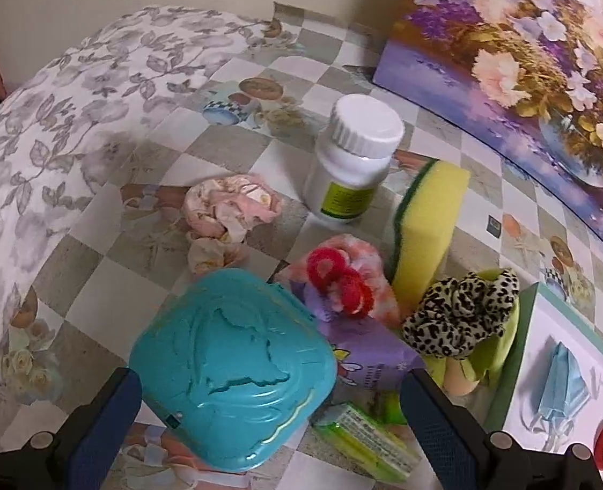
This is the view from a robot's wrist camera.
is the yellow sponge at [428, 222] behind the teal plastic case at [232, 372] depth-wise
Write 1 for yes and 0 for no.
1
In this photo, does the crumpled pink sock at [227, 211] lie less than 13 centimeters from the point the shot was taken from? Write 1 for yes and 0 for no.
0
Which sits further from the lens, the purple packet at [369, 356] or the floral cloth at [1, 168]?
the floral cloth
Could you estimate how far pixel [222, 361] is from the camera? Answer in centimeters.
13.1 centimeters
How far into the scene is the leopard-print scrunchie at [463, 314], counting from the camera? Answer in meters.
0.205 meters
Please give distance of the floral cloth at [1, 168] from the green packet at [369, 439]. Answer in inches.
17.6 inches
